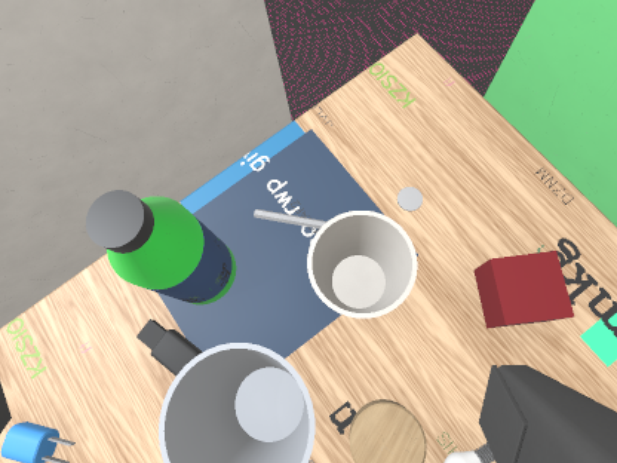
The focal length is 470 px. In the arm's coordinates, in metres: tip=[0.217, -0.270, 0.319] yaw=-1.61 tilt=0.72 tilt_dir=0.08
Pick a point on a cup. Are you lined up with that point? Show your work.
Cup: pixel (236, 416)
Where the gripper would land if it went straight down: (317, 365)
Offset right in the picture ≈ -0.059 m
Offset up in the picture ≈ -0.035 m
Picture right, in the arm's axes = (cos(yaw), sin(yaw)) = (cos(-1.61), sin(-1.61)) = (-0.039, -0.999)
Picture up, in the arm's axes = (-sin(yaw), cos(yaw)) = (0.999, -0.039)
Move = offset right * picture right + offset up * picture up = -0.059 * (-0.039, -0.999) + (-0.035) * (0.999, -0.039) = (-0.033, 0.060) m
Target = tip + move = (0.217, -0.270) + (-0.033, 0.060) = (0.184, -0.210) m
Distance to move = sqrt((-0.033)^2 + 0.060^2) = 0.068 m
Lined up (within 0.02 m)? 0.068 >= 0.02, so no
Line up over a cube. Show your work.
Cube: pixel (522, 290)
Where the gripper would land if it went straight down: (317, 365)
Offset right in the picture ≈ 0.137 m
Offset up in the picture ≈ 0.048 m
Picture right, in the arm's axes = (cos(yaw), sin(yaw)) = (cos(-1.61), sin(-1.61)) = (-0.039, -0.999)
Picture up, in the arm's axes = (-sin(yaw), cos(yaw)) = (0.999, -0.039)
Move = offset right * picture right + offset up * picture up = 0.137 * (-0.039, -0.999) + 0.048 * (0.999, -0.039) = (0.043, -0.139) m
Target = tip + move = (0.217, -0.270) + (0.043, -0.139) = (0.260, -0.409) m
Distance to move = sqrt(0.043^2 + (-0.139)^2) = 0.145 m
Lined up already (within 0.02 m)? 0.145 >= 0.02, so no
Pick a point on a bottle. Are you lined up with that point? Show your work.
Bottle: pixel (160, 247)
Where the gripper would land if it went straight down: (317, 365)
Offset right in the picture ≈ -0.077 m
Offset up in the picture ≈ 0.062 m
Picture right, in the arm's axes = (cos(yaw), sin(yaw)) = (cos(-1.61), sin(-1.61)) = (-0.039, -0.999)
Picture up, in the arm's axes = (-sin(yaw), cos(yaw)) = (0.999, -0.039)
Move = offset right * picture right + offset up * picture up = -0.077 * (-0.039, -0.999) + 0.062 * (0.999, -0.039) = (0.065, 0.075) m
Target = tip + move = (0.217, -0.270) + (0.065, 0.075) = (0.282, -0.195) m
Distance to move = sqrt(0.065^2 + 0.075^2) = 0.099 m
Lined up (within 0.02 m)? 0.099 >= 0.02, so no
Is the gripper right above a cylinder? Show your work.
Cylinder: pixel (387, 441)
Where the gripper would land if it went straight down: (317, 365)
Offset right in the picture ≈ 0.046 m
Offset up in the picture ≈ -0.046 m
Picture right, in the arm's axes = (cos(yaw), sin(yaw)) = (cos(-1.61), sin(-1.61)) = (-0.039, -0.999)
Picture up, in the arm's axes = (-sin(yaw), cos(yaw)) = (0.999, -0.039)
Move = offset right * picture right + offset up * picture up = 0.046 * (-0.039, -0.999) + (-0.046) * (0.999, -0.039) = (-0.048, -0.044) m
Target = tip + move = (0.217, -0.270) + (-0.048, -0.044) = (0.169, -0.314) m
Distance to move = sqrt((-0.048)^2 + (-0.044)^2) = 0.065 m
Lined up (within 0.02 m)? 0.065 >= 0.02, so no
